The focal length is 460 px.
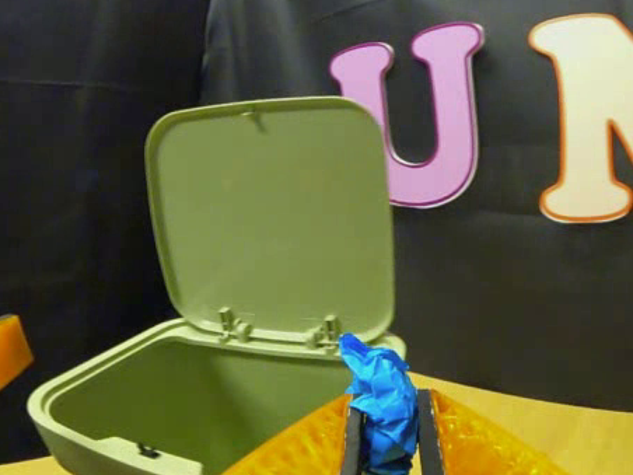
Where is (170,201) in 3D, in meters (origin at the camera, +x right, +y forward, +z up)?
(-0.115, 0.337, 0.030)

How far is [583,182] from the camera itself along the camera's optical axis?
0.481 metres

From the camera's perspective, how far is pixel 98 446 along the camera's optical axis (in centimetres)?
19.4

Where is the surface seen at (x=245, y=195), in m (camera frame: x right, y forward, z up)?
(-0.052, 0.323, 0.034)

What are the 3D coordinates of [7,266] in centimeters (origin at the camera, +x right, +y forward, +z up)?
(-70.2, 83.2, -9.6)

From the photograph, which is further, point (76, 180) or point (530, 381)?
point (76, 180)

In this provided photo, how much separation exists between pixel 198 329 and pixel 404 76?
0.508 m

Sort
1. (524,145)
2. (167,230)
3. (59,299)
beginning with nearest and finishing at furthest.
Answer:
1. (167,230)
2. (524,145)
3. (59,299)

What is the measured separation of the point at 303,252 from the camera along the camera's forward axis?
327mm

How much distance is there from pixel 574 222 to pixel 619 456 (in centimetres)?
35.7

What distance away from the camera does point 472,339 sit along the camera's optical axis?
633mm

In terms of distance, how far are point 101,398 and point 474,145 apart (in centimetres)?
55.0

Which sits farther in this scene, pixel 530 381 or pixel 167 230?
pixel 530 381

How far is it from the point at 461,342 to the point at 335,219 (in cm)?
43.7

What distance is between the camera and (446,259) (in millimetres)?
637

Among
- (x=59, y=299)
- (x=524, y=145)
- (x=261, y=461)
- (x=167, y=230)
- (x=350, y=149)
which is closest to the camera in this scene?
(x=261, y=461)

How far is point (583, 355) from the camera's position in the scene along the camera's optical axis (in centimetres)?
51.7

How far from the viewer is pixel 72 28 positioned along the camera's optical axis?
2.387 feet

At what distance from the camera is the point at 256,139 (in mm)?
308

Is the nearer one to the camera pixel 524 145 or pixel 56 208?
pixel 524 145

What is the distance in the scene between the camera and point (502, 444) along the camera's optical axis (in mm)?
98

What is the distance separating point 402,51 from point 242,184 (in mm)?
453

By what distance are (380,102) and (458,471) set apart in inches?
25.85
